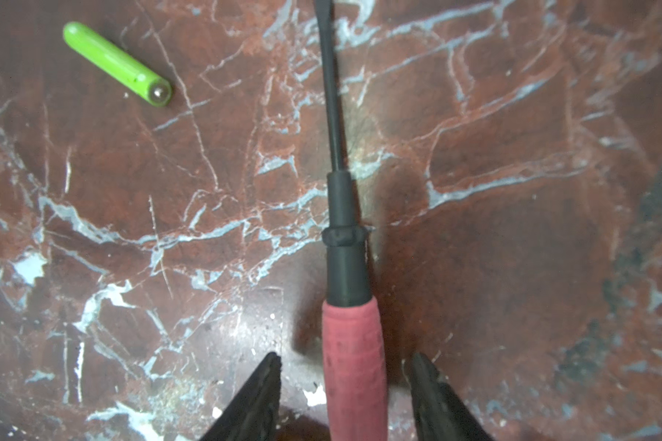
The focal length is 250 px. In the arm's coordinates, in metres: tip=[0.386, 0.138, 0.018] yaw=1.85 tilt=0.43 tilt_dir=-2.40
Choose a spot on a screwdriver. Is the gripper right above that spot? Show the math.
Screwdriver: at (348, 267)
Where the gripper would land: (339, 364)
Error right in the image ≈ 0.005 m
Error up in the image ≈ 0.037 m
Image right, in the arm's axes = (cos(yaw), sin(yaw)) = (cos(1.85), sin(1.85)) = (-0.276, 0.961)
Image up, in the arm's axes = (-sin(yaw), cos(yaw)) = (-0.961, -0.276)
Move = error right × image right + error up × image up = 0.005 × (-0.276, 0.961) + 0.037 × (-0.961, -0.276) = (-0.037, -0.005) m
Target = tip + move = (0.386, 0.138) + (-0.037, -0.005) = (0.349, 0.133) m
Length of the move = √((-0.037)² + (-0.005)²) = 0.037 m
Lined up (within 0.02 m)? 0.037 ≥ 0.02, so no
